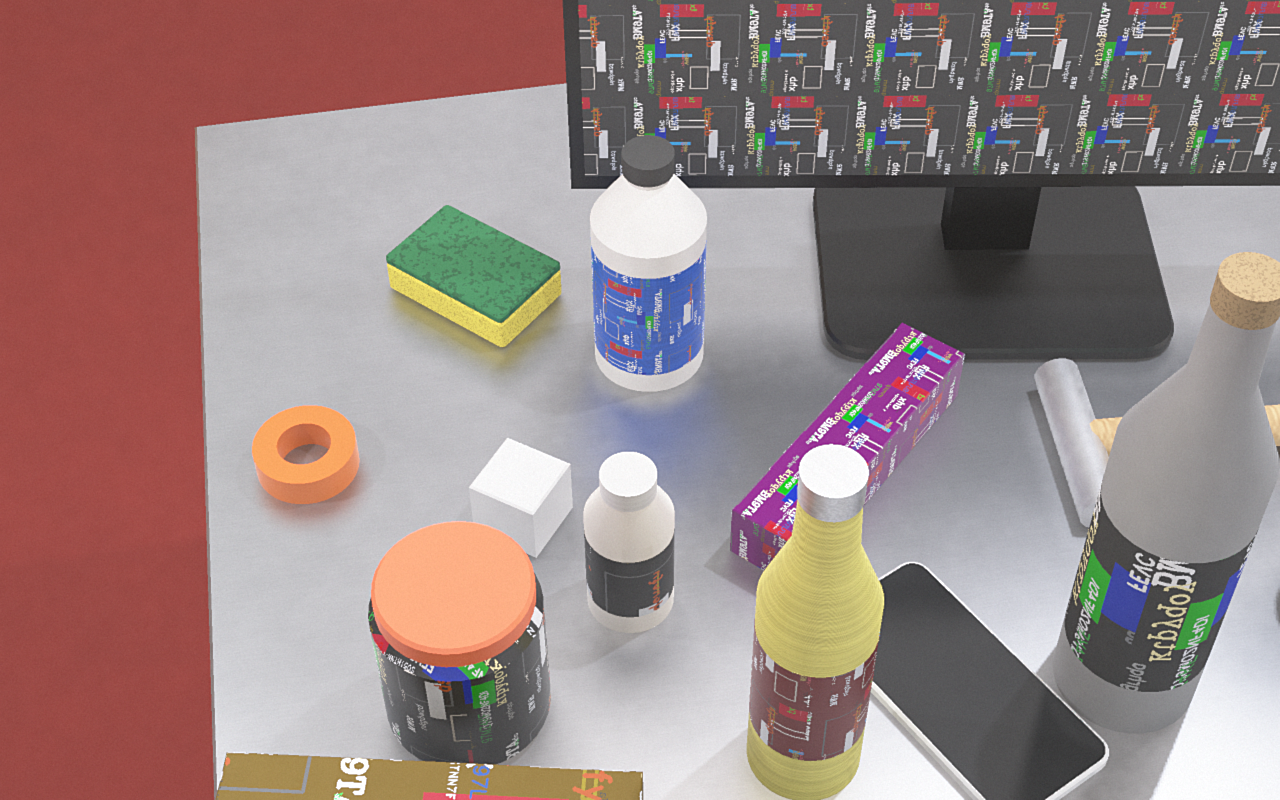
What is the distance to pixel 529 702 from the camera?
3.151ft

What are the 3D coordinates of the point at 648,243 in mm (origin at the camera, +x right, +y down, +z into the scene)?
(5, -89, 1071)

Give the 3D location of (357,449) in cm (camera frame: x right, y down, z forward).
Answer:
(-16.8, 2.9, 111.6)

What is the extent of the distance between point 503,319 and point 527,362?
0.105 feet

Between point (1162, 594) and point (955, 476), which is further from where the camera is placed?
point (955, 476)

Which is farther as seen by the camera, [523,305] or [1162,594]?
[523,305]

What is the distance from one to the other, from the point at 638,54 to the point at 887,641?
36.7 centimetres

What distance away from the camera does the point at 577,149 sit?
115.0cm

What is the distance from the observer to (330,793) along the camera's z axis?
0.893 m

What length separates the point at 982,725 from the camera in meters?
0.988

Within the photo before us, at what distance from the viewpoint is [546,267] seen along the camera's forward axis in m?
1.191

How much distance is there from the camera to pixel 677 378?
1157 millimetres

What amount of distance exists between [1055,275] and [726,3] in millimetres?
298

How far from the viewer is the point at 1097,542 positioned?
0.920 meters

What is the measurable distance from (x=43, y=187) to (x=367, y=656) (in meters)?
1.352

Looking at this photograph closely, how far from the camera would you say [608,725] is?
1.000 metres

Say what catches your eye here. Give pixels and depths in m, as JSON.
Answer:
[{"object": "sponge", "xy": [474, 275], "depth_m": 1.187}, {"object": "phone", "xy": [975, 697], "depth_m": 1.000}]

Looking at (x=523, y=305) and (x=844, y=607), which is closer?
(x=844, y=607)
